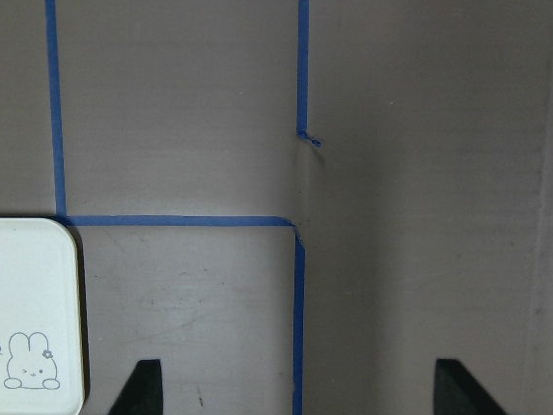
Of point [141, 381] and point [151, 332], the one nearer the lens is point [141, 381].
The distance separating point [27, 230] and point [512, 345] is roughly 511 mm.
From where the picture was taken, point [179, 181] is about 444 mm away.
